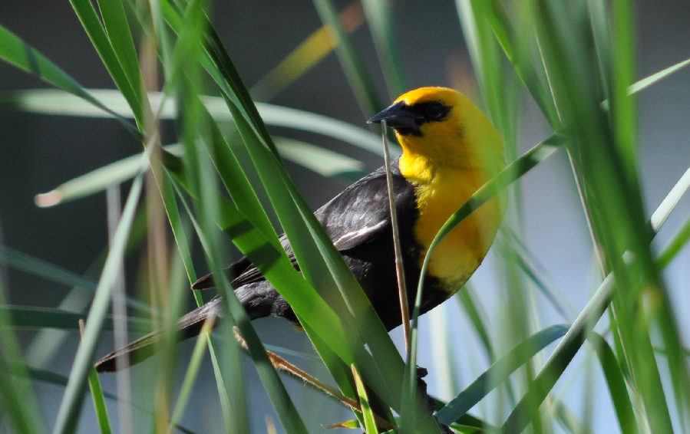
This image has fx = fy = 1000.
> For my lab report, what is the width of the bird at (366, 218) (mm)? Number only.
87
